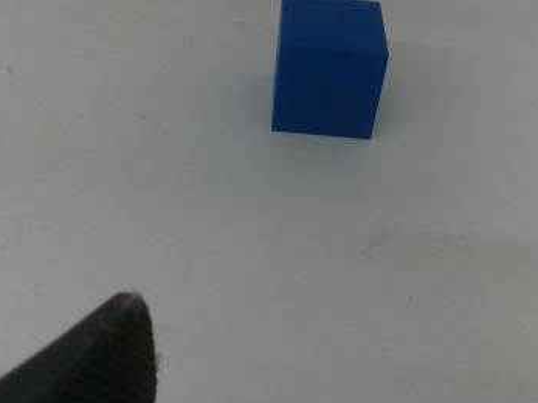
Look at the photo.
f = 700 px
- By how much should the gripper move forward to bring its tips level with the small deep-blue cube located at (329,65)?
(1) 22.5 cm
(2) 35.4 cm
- 1
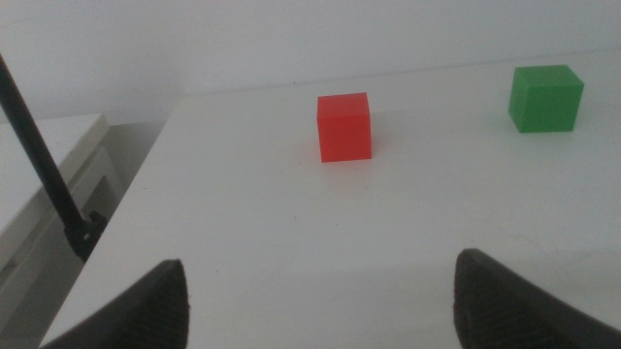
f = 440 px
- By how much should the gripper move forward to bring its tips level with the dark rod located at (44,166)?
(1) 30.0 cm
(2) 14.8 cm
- 1
